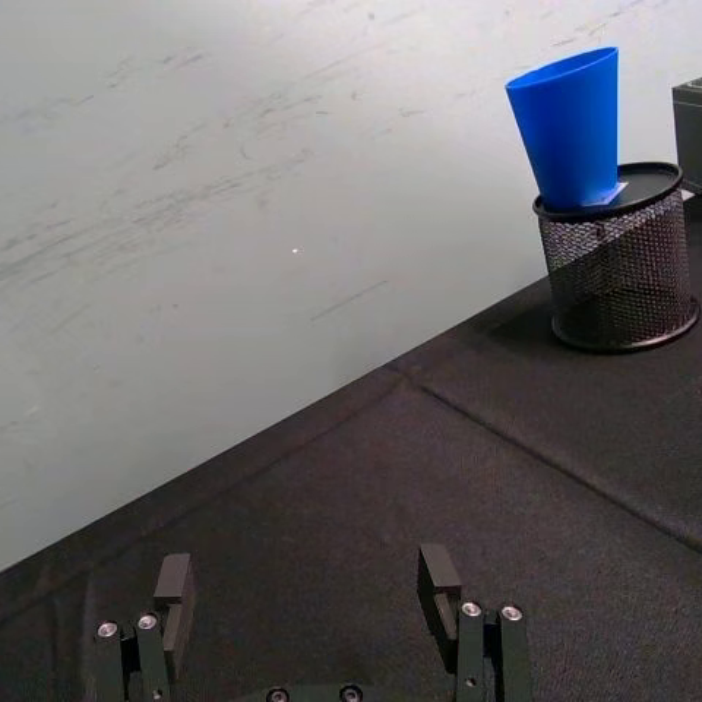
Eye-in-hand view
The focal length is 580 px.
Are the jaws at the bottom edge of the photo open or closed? Open
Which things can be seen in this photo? A blue cup, a black mesh container, part of a dark boxy object, a dark cloth, a pale wall and gripper jaws.
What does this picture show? A blue cup stands on a black mesh container on a dark cloth-covered surface beside a scuffed pale wall, with a gripper in the foreground.
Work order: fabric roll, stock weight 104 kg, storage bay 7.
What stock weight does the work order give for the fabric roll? 104 kg
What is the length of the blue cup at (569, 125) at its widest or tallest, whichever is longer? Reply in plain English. The real-world length of the blue cup at (569, 125) comes to approximately 3.7in.
